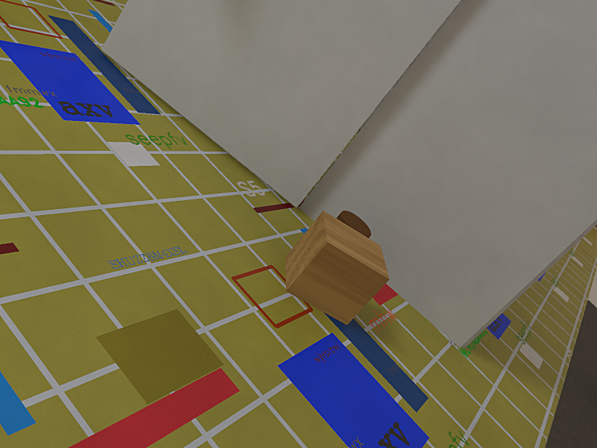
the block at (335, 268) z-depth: 35 cm
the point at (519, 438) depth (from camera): 40 cm
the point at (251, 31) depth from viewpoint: 42 cm
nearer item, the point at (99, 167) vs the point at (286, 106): the point at (99, 167)
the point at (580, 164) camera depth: 39 cm
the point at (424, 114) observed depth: 42 cm
